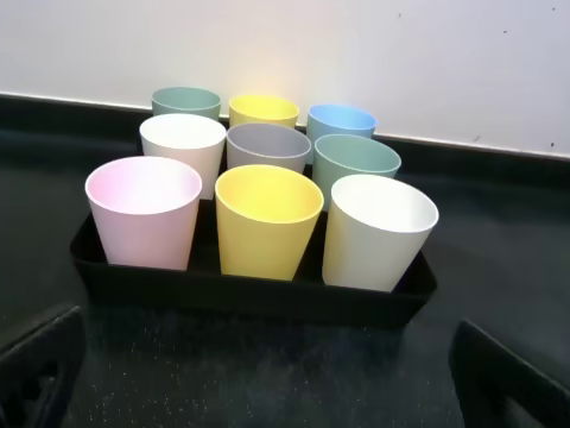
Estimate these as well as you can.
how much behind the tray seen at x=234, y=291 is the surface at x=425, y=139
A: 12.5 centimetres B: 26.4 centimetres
B

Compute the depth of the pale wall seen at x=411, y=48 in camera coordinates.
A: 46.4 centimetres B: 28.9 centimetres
A

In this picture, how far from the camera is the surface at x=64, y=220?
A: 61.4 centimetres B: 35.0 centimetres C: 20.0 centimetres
B

